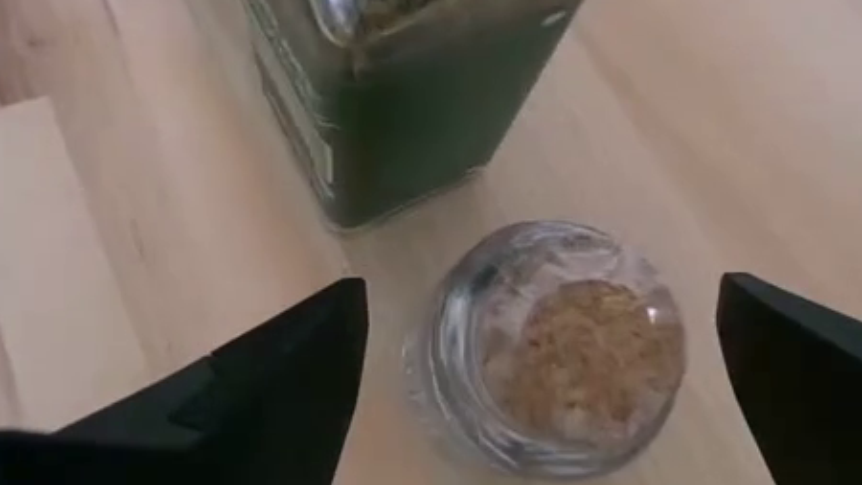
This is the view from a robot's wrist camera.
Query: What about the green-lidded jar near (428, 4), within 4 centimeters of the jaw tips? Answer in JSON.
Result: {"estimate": false}
